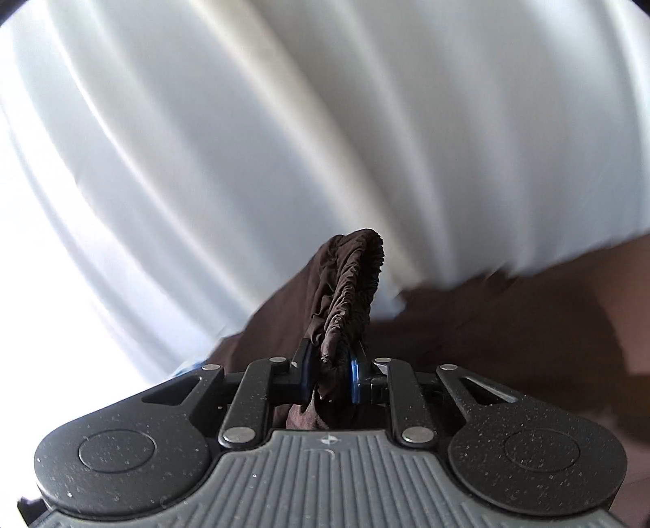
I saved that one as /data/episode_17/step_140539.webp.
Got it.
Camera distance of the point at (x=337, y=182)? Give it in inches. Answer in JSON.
{"answer_in": 14.4}
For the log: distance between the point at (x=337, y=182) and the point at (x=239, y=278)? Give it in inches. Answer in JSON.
{"answer_in": 10.3}
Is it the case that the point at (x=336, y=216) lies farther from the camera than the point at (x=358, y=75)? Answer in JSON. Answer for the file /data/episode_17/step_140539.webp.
{"answer": true}
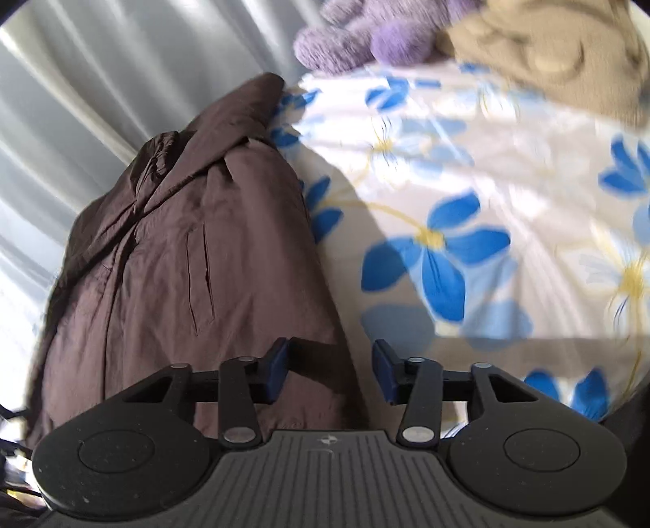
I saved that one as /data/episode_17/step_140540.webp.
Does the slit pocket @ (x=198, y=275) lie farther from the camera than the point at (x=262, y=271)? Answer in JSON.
{"answer": true}
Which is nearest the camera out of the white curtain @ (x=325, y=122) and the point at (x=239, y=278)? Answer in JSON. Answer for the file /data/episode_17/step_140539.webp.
{"answer": "white curtain @ (x=325, y=122)"}
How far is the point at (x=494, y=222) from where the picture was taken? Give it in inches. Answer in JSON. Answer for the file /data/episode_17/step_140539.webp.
{"answer_in": 15.1}
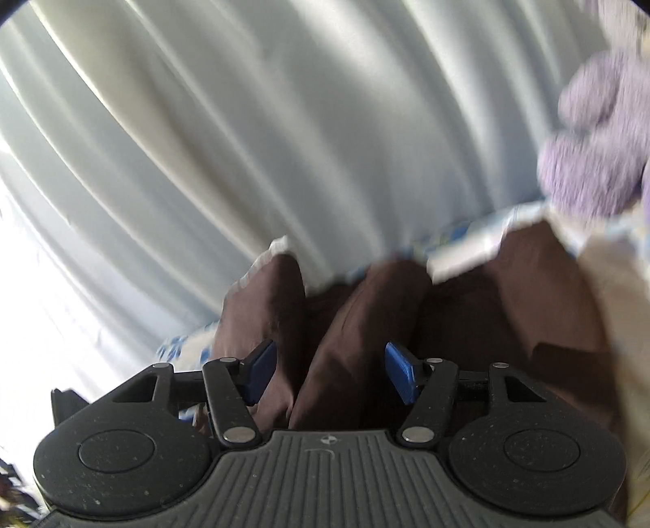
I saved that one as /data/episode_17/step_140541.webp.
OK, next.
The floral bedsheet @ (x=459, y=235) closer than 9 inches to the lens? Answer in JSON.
{"answer": false}
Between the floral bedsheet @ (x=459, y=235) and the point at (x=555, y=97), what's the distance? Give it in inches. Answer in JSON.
{"answer_in": 11.5}
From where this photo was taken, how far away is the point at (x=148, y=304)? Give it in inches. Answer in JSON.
{"answer_in": 29.2}
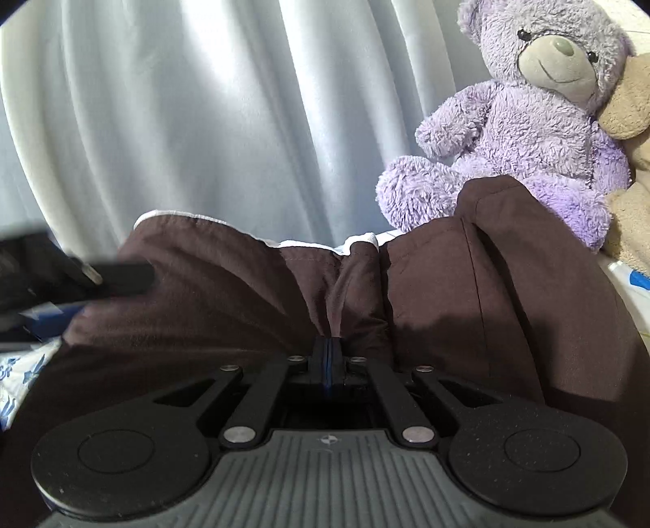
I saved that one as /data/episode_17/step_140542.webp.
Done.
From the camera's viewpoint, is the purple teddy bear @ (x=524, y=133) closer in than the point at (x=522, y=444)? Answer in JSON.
{"answer": false}
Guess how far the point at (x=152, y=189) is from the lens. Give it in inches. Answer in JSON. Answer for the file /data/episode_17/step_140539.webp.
{"answer_in": 17.5}
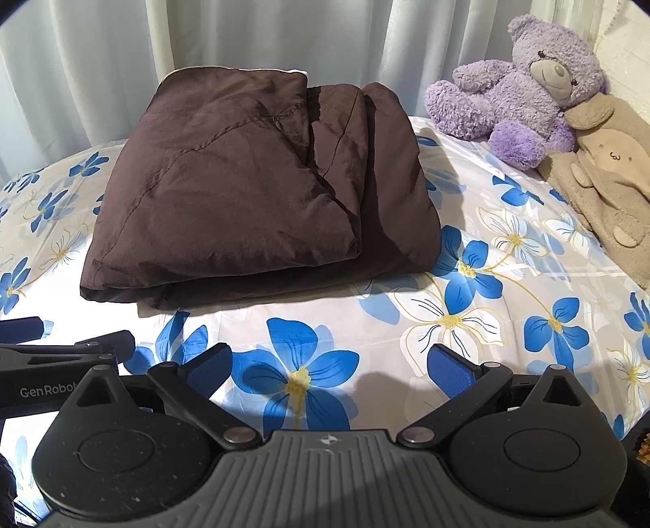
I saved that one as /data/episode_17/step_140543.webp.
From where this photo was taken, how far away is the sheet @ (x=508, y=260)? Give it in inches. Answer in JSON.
{"answer_in": 11.7}
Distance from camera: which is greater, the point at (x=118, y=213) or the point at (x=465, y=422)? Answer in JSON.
{"answer": "point at (x=118, y=213)"}
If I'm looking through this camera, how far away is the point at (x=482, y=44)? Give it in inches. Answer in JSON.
{"answer_in": 17.5}
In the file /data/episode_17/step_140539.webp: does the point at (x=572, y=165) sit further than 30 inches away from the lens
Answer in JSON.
{"answer": false}
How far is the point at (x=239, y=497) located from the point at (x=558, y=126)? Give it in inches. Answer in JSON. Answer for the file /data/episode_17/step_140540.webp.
{"answer_in": 14.0}
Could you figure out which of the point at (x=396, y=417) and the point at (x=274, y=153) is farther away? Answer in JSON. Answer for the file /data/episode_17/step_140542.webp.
{"answer": "point at (x=274, y=153)"}
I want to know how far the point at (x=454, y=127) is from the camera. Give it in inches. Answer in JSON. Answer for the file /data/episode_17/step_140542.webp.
{"answer_in": 11.6}
